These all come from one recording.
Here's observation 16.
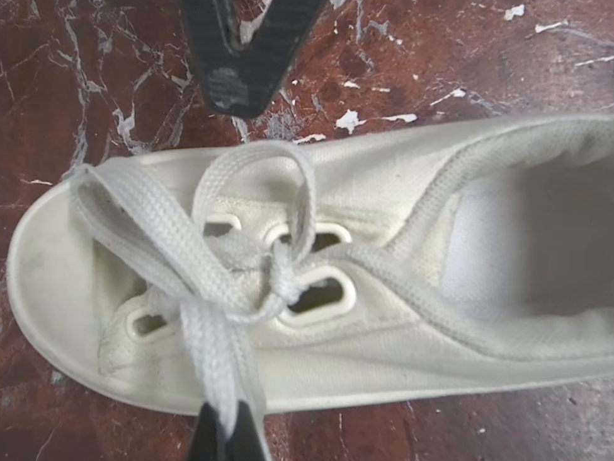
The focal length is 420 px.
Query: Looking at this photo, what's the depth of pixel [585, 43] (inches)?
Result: 7.6 in
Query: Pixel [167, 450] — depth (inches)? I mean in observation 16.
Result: 7.5 in
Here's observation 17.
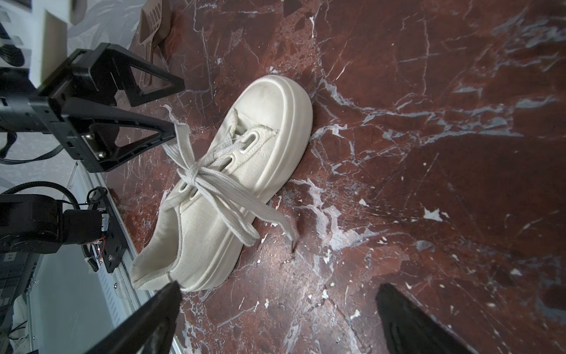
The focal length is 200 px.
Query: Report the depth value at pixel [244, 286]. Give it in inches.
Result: 9.2 in
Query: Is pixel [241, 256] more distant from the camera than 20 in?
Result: no
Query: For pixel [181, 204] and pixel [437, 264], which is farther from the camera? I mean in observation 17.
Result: pixel [181, 204]
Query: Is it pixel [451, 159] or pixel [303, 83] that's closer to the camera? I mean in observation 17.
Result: pixel [451, 159]
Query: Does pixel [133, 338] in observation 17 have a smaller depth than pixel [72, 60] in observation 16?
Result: yes
